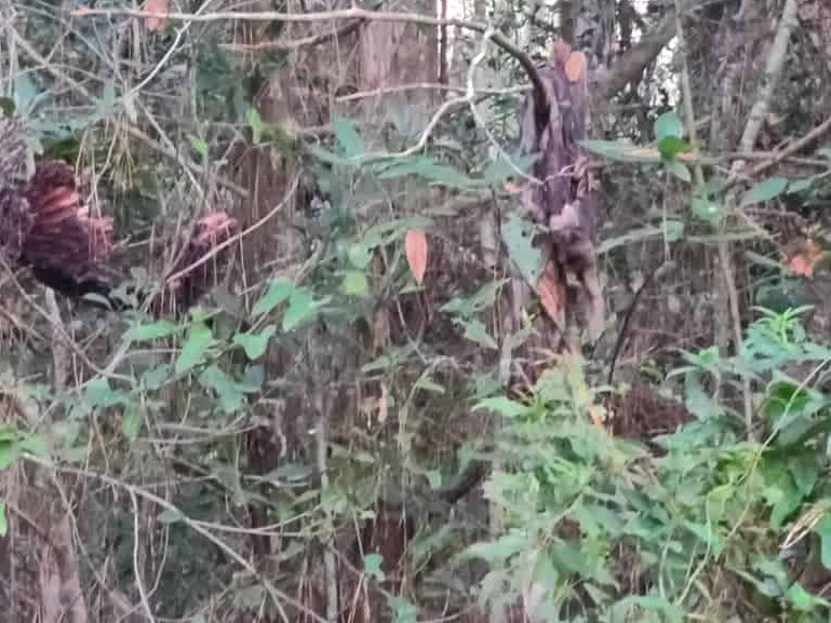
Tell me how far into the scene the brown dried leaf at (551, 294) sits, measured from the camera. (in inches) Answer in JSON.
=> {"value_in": 112.0}
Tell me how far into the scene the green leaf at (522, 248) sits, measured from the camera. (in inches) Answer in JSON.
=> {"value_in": 108.1}
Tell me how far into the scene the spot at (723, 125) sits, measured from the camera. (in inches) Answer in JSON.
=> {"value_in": 159.8}
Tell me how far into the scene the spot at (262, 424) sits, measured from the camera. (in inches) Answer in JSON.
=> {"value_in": 132.4}
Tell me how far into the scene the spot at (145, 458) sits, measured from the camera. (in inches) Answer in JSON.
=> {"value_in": 130.1}
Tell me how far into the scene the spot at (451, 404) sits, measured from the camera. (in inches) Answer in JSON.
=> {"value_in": 131.6}
